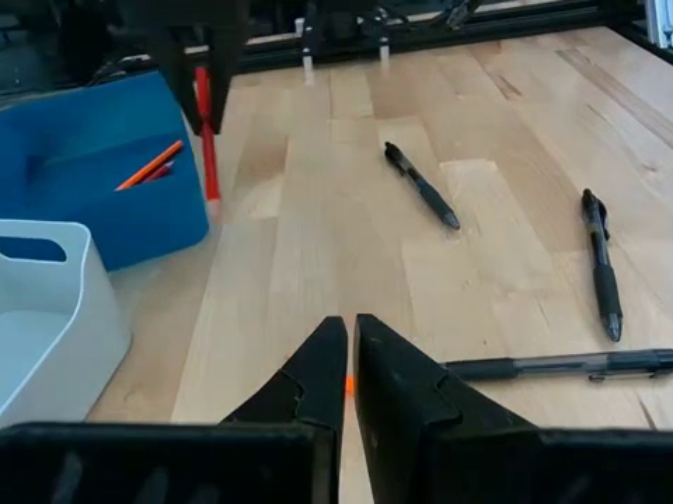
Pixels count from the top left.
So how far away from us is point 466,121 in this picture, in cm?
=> roughly 46.8 cm
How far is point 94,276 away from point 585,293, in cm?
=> roughly 28.8 cm
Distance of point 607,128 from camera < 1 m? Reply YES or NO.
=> YES
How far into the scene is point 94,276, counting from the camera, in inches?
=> roughly 9.6 in
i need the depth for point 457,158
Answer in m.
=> roughly 0.416 m
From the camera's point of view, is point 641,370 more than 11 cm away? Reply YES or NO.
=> YES
